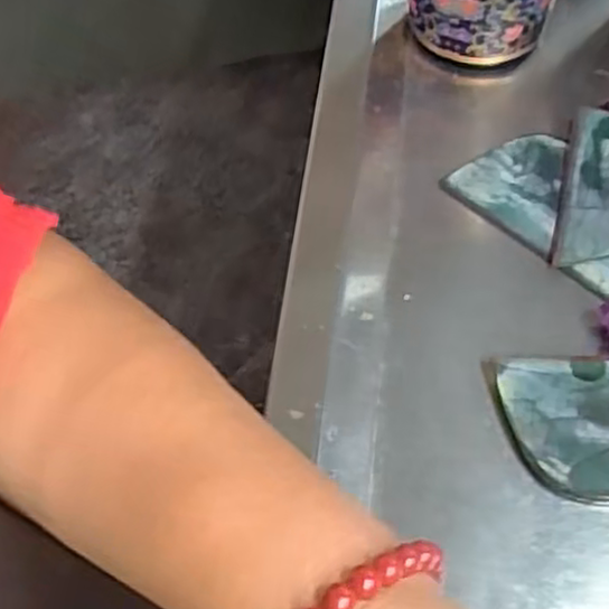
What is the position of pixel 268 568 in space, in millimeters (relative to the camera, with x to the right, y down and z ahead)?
(-8, 64, 202)

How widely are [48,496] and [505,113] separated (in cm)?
30.0

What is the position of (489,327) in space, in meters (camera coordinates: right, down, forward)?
(0.080, 0.009, 0.338)

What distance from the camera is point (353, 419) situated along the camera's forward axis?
1.050 feet

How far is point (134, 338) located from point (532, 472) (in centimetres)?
15.1

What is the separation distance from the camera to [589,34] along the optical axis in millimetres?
437

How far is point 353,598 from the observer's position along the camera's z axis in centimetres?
19.0

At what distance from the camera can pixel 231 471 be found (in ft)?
0.74

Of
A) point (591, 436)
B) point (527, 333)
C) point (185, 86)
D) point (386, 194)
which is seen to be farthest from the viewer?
point (185, 86)

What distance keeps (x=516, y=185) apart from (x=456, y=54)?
0.290ft

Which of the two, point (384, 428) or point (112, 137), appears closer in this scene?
point (384, 428)

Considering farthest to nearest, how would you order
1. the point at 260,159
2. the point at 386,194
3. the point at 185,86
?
the point at 185,86 → the point at 260,159 → the point at 386,194

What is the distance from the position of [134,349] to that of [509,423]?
0.470 feet

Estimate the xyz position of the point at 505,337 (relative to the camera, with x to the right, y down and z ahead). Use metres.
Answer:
(0.086, 0.014, 0.334)

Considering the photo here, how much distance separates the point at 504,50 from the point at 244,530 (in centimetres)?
29.0

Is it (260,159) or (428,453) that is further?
(260,159)

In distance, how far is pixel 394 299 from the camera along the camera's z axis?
347 millimetres

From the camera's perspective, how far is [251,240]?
110.0cm

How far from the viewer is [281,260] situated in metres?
1.08

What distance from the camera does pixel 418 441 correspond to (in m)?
0.31

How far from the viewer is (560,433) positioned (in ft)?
0.98

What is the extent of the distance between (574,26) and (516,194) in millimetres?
148

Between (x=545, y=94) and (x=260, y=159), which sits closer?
(x=545, y=94)
